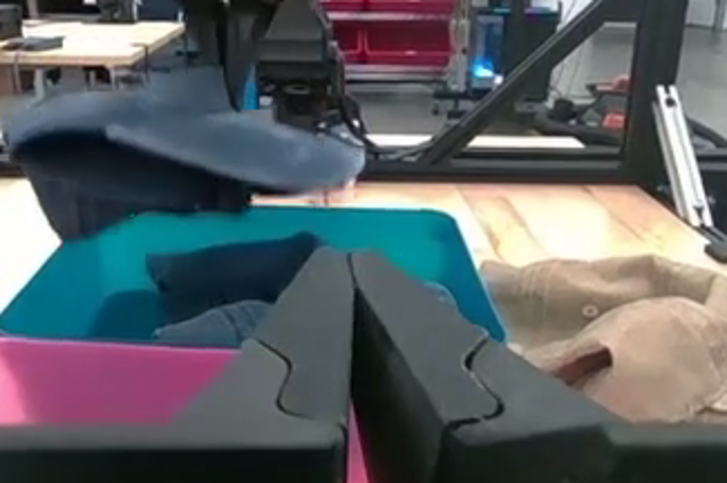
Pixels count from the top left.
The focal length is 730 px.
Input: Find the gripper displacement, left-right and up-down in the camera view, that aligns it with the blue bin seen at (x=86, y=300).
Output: Left by 13.5 cm / down by 18.3 cm
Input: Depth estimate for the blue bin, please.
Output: 45.5 cm
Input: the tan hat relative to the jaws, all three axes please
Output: Right by 17.3 cm / down by 13.8 cm / forward by 18.6 cm
